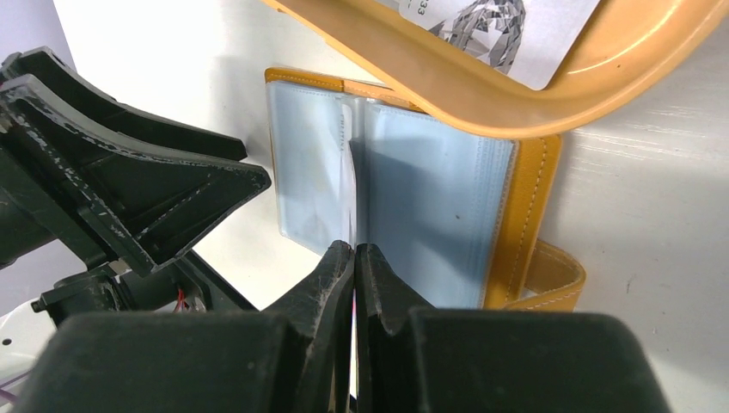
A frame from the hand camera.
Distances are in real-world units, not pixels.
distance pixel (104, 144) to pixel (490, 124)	15.8 centimeters.
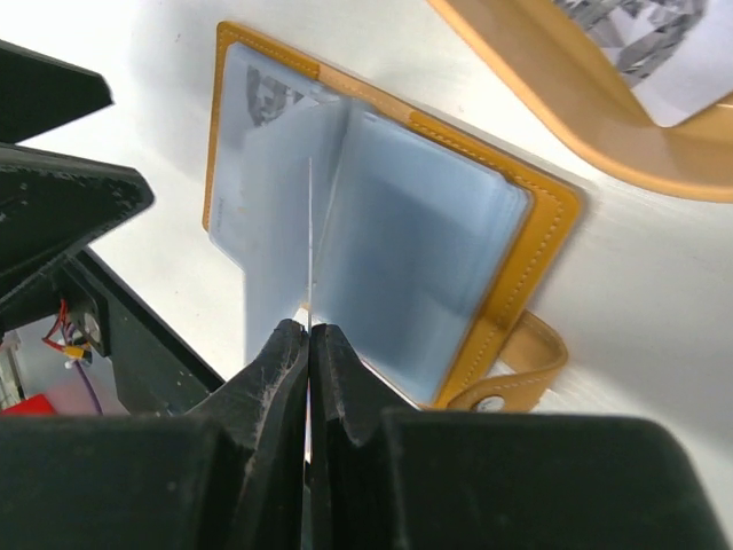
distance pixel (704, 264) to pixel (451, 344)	7.2 centimeters.
